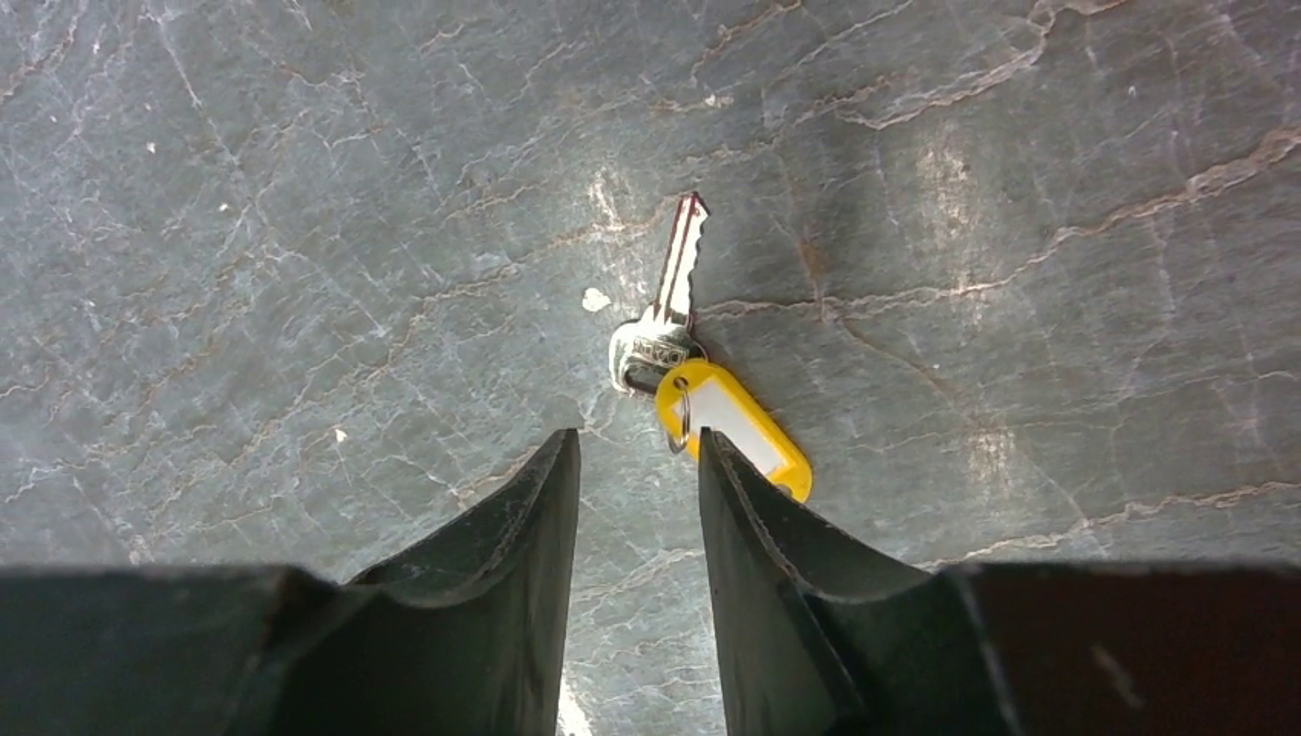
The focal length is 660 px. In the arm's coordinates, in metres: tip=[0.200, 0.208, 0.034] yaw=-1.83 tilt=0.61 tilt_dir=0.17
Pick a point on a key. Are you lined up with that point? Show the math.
Key: at (675, 284)
Spot straight below the gripper: (662, 412)
Error right in the image: about 0.003 m
Error up in the image: about 0.032 m
Image right, in the arm's axes = (cos(yaw), sin(yaw)) = (cos(-1.83), sin(-1.83)) = (-0.256, -0.967)
Image up, in the arm's axes = (-sin(yaw), cos(yaw)) = (0.967, -0.256)
Move = error right * image right + error up * image up = 0.003 * (-0.256, -0.967) + 0.032 * (0.967, -0.256) = (0.030, -0.011) m
Goal = tip + move = (0.200, 0.208) + (0.030, -0.011) = (0.230, 0.197) m
Length of the move = sqrt(0.030^2 + (-0.011)^2) = 0.032 m
Lined up (within 0.02 m)? 0.032 >= 0.02, so no
